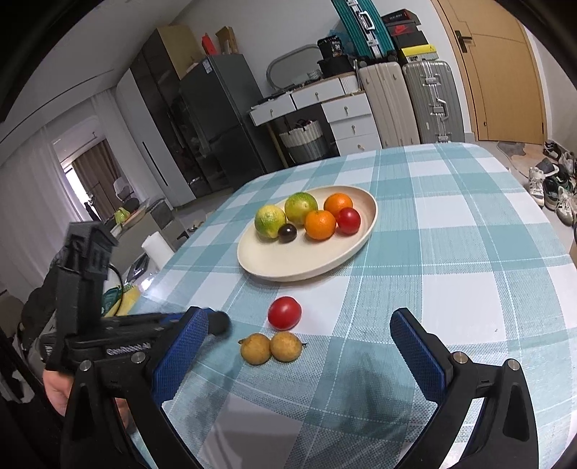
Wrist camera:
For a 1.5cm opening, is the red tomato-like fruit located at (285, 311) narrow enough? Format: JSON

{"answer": false}

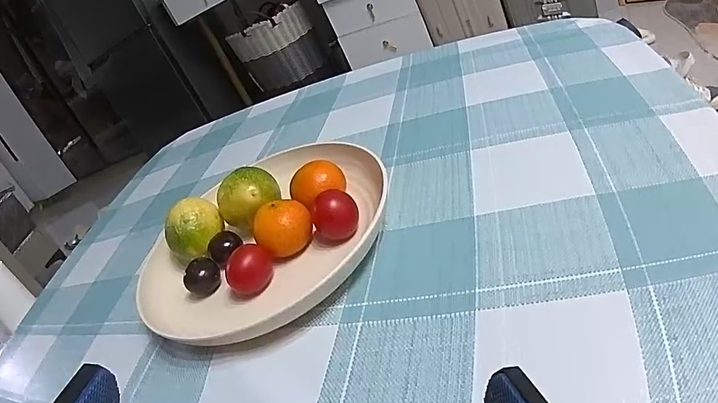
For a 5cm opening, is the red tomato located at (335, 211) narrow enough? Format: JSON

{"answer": true}

